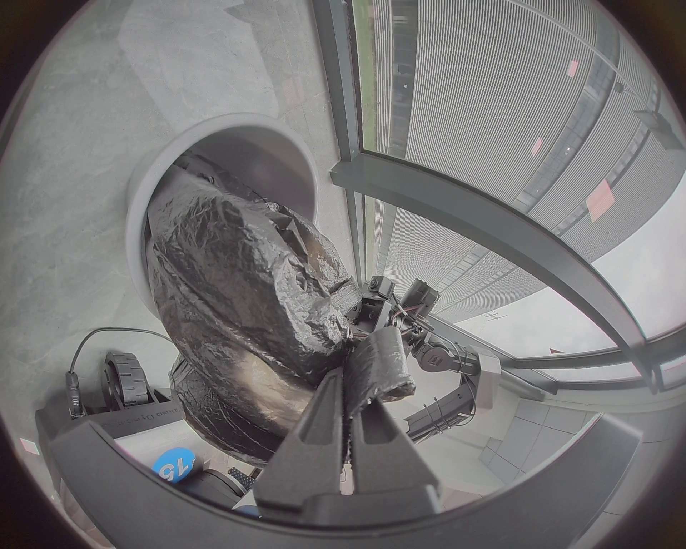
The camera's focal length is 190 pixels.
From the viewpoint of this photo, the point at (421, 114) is 0.40m away.
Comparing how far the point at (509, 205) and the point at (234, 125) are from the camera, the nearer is the point at (234, 125).
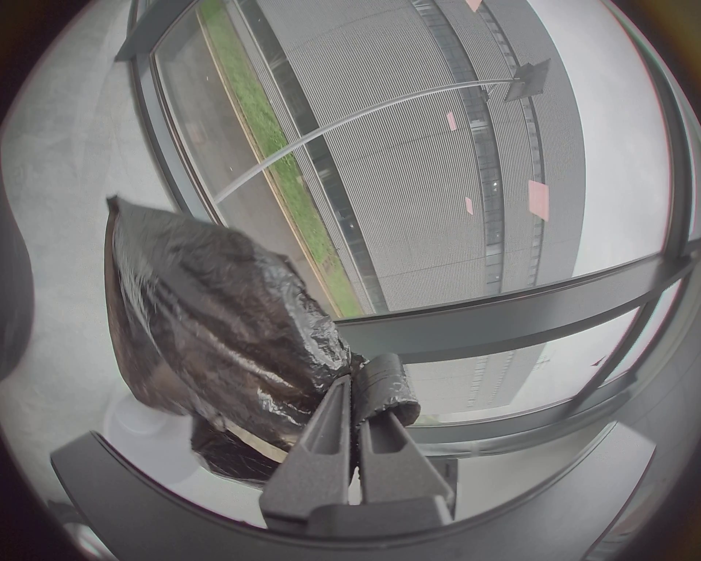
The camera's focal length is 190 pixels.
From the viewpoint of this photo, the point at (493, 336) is 0.44m away.
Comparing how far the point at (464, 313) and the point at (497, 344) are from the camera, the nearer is the point at (497, 344).
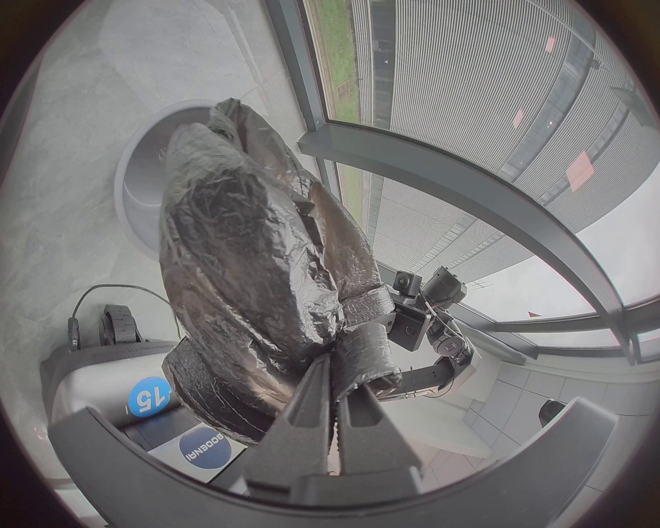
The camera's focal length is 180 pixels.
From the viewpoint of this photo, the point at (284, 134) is 0.52m away.
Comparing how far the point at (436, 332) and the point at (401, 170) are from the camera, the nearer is the point at (436, 332).
